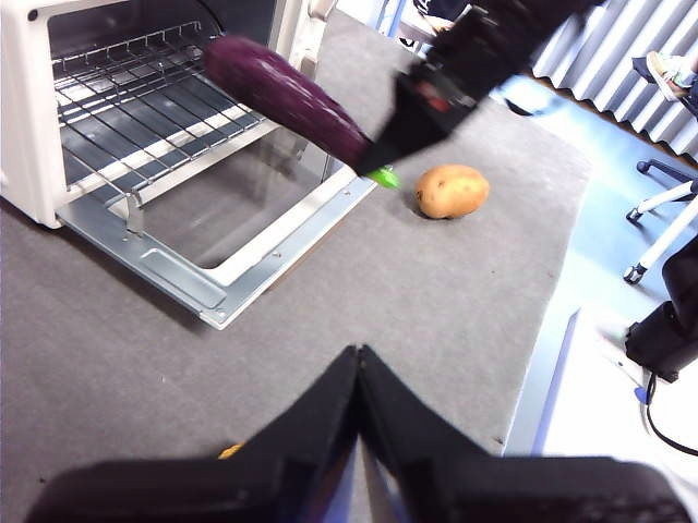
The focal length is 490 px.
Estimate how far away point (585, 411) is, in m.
0.465
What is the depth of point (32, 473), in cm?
29.9
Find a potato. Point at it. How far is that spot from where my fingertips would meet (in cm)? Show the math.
Where the fingertips would meet: at (361, 380), depth: about 12.3 cm
Potato: at (452, 192), depth: about 56.2 cm
Forward = object depth - fingertip depth = 56.2 - 12.3 = 43.9 cm
Right of the fingertips: about 10.7 cm
Down from the fingertips: about -10.9 cm
Distance = sqrt(forward^2 + right^2 + down^2) = sqrt(43.9^2 + 10.7^2 + (-10.9)^2) = 46.5 cm
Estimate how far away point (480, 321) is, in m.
0.503
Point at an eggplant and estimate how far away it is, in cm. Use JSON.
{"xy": [287, 96], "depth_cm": 34.4}
